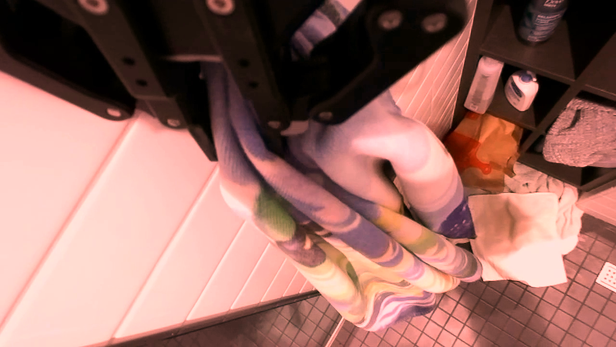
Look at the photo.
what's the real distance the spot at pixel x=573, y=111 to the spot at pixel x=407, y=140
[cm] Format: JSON {"result_cm": 92.9}
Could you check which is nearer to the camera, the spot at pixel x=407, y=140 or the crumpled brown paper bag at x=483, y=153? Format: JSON {"result": "spot at pixel x=407, y=140"}
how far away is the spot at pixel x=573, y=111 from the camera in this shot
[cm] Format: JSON {"result_cm": 84.9}
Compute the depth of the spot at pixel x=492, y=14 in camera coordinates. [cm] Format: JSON {"result_cm": 71.1}
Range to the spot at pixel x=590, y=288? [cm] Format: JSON {"result_cm": 115.3}
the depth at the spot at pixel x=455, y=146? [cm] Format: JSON {"result_cm": 107.0}
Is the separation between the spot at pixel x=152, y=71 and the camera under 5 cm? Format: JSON {"result": false}
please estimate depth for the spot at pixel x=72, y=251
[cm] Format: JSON {"result_cm": 17.6}
